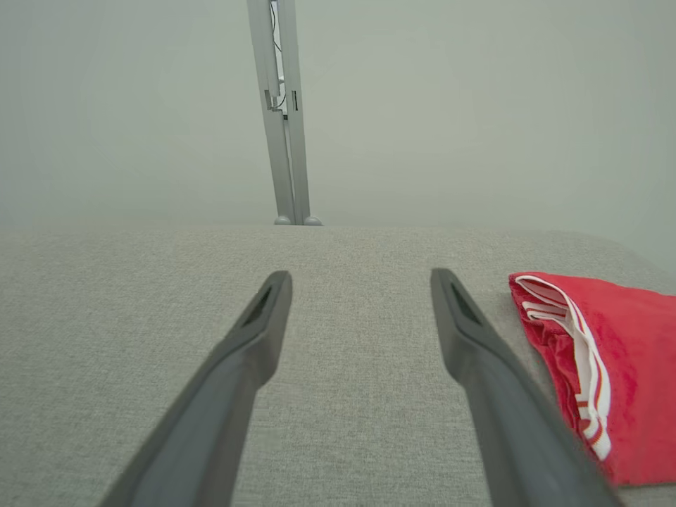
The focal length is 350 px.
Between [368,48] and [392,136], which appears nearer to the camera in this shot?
[368,48]

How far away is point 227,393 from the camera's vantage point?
0.069 metres

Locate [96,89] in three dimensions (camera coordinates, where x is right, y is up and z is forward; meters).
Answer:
(-0.487, 0.330, 0.693)

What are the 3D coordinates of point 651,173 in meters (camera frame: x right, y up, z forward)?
(0.621, 0.159, 0.653)

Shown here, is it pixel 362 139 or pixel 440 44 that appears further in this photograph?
pixel 362 139

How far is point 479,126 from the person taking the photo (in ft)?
2.127

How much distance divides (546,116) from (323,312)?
0.590 metres

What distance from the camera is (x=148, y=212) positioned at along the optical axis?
32.75 inches

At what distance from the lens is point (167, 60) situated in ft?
2.128

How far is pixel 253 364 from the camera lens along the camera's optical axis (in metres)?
0.080

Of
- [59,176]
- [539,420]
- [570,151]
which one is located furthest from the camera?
[59,176]

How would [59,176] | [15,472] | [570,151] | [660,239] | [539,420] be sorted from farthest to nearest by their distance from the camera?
[59,176]
[660,239]
[570,151]
[15,472]
[539,420]

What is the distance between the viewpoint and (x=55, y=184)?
821 mm

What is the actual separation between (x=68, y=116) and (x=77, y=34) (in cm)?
17.1

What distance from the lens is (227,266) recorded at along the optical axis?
38.6 centimetres

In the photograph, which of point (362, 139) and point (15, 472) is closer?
point (15, 472)

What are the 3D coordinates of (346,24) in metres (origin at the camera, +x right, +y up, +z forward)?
(0.014, 0.393, 0.588)

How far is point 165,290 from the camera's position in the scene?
34.8 centimetres

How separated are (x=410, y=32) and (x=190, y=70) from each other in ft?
1.347

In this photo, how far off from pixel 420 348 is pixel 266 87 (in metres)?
0.582

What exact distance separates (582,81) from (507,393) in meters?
0.735

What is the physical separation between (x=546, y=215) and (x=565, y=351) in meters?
0.576

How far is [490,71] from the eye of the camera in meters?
0.598
